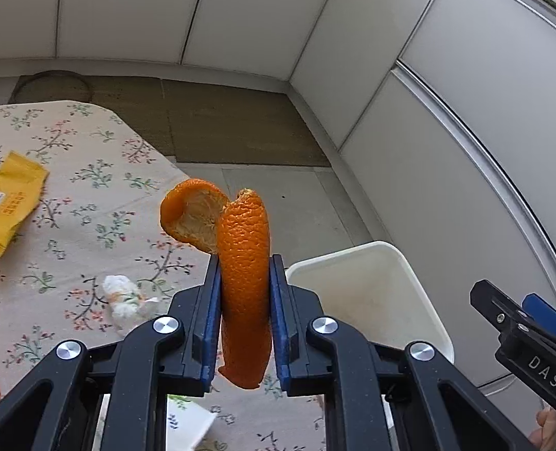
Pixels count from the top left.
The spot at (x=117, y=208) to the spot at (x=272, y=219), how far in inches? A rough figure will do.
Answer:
19
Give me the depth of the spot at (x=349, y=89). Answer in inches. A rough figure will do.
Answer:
32
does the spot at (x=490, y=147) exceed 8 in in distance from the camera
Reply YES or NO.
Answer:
YES.
